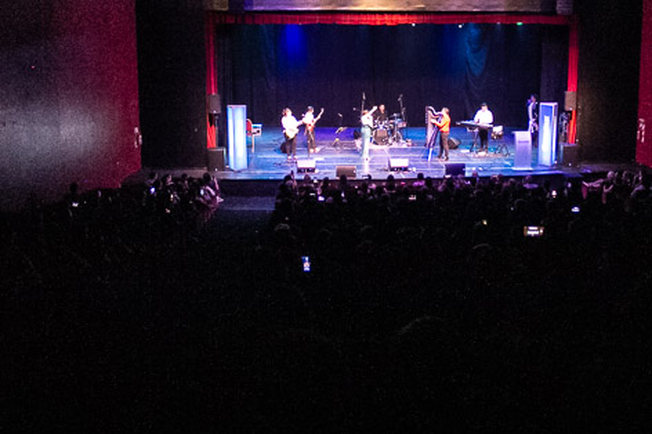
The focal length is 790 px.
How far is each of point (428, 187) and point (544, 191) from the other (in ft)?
5.57

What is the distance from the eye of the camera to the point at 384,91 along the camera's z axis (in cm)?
2415

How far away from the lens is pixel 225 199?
16419 mm

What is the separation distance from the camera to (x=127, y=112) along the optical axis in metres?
17.2

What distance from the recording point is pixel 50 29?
13.1 meters

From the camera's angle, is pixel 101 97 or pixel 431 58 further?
pixel 431 58

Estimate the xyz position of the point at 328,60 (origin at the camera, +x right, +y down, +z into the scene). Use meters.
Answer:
(0.06, -4.78, 23.84)

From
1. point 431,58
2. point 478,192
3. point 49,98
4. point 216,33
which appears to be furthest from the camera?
point 431,58

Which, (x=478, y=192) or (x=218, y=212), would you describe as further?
(x=218, y=212)

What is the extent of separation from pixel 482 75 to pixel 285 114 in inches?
332

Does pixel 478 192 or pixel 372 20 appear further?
pixel 372 20

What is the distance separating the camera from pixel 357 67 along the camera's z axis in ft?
78.5

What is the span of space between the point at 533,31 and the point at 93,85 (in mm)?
14062

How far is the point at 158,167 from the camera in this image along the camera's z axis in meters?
18.2

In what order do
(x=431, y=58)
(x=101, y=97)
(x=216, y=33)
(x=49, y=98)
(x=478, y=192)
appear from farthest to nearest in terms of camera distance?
(x=431, y=58), (x=216, y=33), (x=101, y=97), (x=49, y=98), (x=478, y=192)

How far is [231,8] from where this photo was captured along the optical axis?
17763 millimetres

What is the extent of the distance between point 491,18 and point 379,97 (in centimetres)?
637

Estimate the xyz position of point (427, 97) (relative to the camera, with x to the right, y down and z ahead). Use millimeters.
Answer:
(3179, -3740, 24333)

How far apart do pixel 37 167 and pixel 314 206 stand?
5.55 metres

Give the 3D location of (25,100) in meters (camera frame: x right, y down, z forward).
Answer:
(-4.62, -1.81, 12.45)

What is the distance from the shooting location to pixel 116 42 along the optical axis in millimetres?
16381

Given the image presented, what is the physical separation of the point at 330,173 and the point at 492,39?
9.60 meters

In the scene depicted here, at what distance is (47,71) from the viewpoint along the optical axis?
13097 mm
